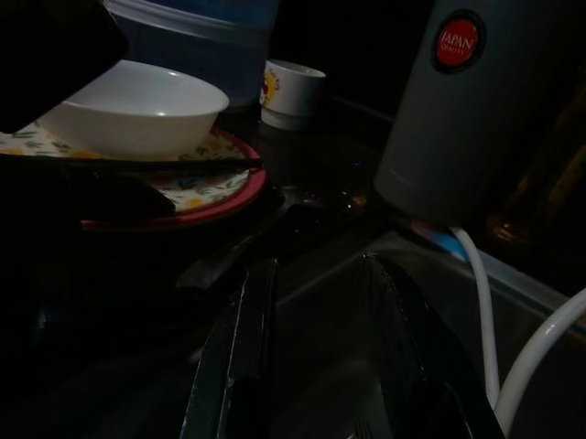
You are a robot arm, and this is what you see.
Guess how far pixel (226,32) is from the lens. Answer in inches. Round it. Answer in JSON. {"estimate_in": 18}
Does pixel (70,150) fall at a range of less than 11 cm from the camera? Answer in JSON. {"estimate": false}
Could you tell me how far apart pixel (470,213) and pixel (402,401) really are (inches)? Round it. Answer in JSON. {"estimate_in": 13}
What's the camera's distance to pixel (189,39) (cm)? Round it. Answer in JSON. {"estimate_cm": 46}
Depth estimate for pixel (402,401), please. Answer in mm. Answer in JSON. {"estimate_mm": 70}
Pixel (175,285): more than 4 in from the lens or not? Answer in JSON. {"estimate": true}
